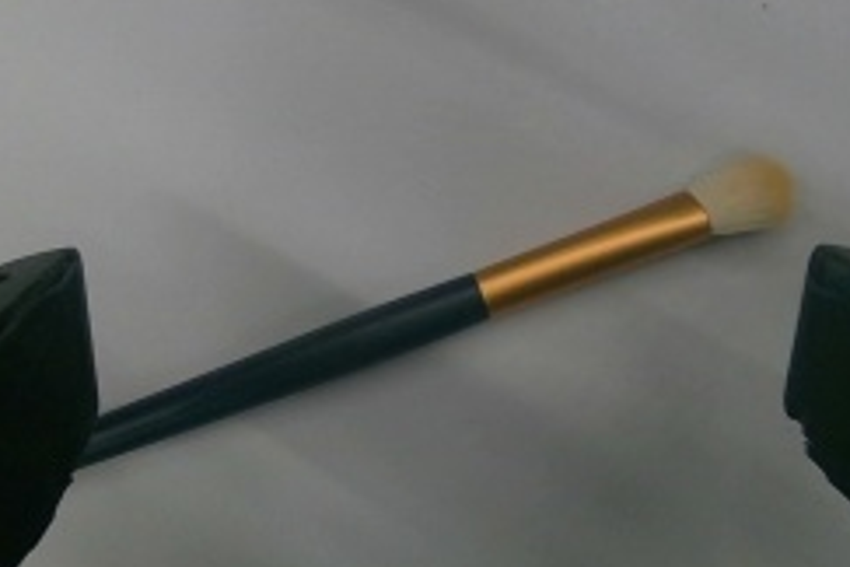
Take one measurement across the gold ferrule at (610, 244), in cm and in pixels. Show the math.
True size: about 3.5 cm
Opposite edges: (484, 289), (705, 212)
Apparent size = sqrt((705 - 484)^2 + (289 - 212)^2) = 234 px
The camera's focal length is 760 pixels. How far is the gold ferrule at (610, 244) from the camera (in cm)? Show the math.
Depth = focal length * true size / apparent size = 760 * 3.5 / 234 = 11.4 cm
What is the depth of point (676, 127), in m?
0.12
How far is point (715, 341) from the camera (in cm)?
11.5
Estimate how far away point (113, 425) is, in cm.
12.1
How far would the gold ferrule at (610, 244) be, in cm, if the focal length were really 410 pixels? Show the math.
Depth = focal length * true size / apparent size = 410 * 3.5 / 234 = 6.1 cm
